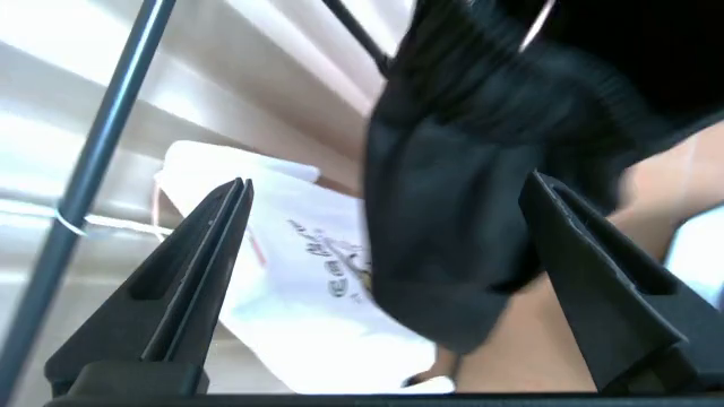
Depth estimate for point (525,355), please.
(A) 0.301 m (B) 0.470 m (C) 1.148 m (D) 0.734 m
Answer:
(C) 1.148 m
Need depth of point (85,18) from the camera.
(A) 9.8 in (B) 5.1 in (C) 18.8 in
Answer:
(C) 18.8 in
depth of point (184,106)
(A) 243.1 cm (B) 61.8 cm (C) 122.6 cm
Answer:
(B) 61.8 cm
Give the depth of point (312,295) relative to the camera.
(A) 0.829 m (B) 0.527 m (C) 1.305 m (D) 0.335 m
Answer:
(B) 0.527 m
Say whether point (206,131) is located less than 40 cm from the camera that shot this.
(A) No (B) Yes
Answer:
(A) No
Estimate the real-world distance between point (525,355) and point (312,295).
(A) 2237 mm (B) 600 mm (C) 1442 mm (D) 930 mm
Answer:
(D) 930 mm
